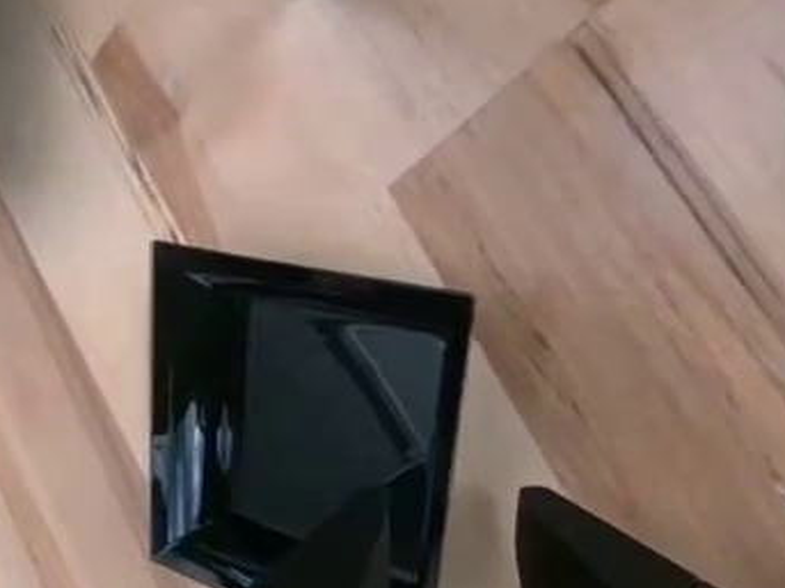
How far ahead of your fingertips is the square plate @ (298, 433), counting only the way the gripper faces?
Approx. 0.029 meters.
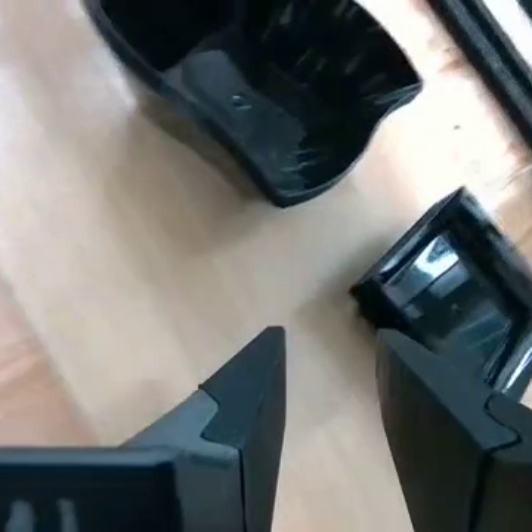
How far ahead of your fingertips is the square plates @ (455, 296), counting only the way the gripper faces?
Approx. 0.067 meters.
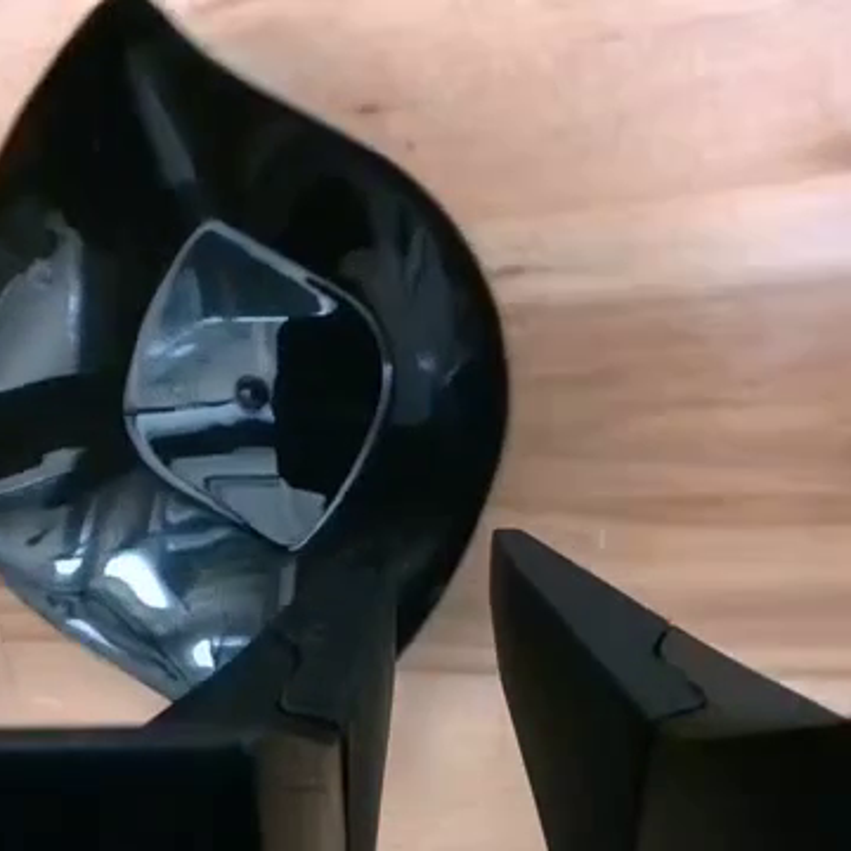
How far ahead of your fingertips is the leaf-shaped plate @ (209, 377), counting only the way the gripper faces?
Approx. 0.024 meters.
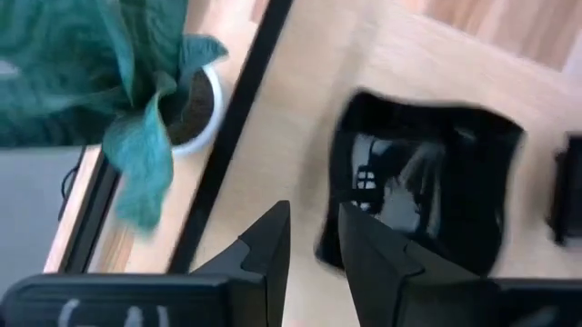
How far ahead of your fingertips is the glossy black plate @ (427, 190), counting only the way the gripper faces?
Approx. 0.043 meters.
